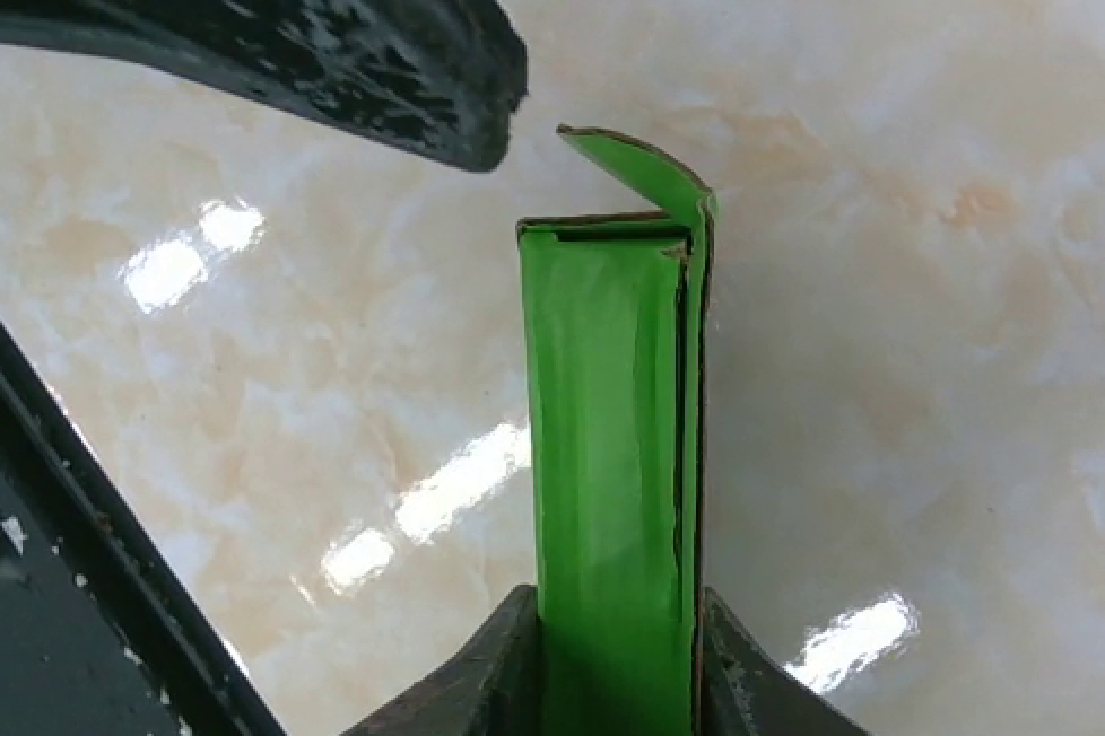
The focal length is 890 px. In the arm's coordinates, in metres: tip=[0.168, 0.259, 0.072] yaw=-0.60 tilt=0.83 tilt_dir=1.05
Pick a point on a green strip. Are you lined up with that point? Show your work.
Green strip: at (613, 296)
Where the gripper would land, going straight down: (619, 606)
Offset right in the image ≈ 0.001 m
Offset up in the image ≈ 0.046 m
Image right, in the arm's axes = (cos(yaw), sin(yaw)) = (cos(-0.60), sin(-0.60)) = (0.825, -0.565)
Image up, in the arm's axes = (-sin(yaw), cos(yaw)) = (0.565, 0.825)
Move = offset right × image right + offset up × image up = 0.001 × (0.825, -0.565) + 0.046 × (0.565, 0.825) = (0.027, 0.037) m
Target = tip + move = (0.168, 0.259) + (0.027, 0.037) = (0.195, 0.296) m
Distance to move = √(0.027² + 0.037²) = 0.046 m
Lined up (within 0.02 m)? 0.046 ≥ 0.02, so no
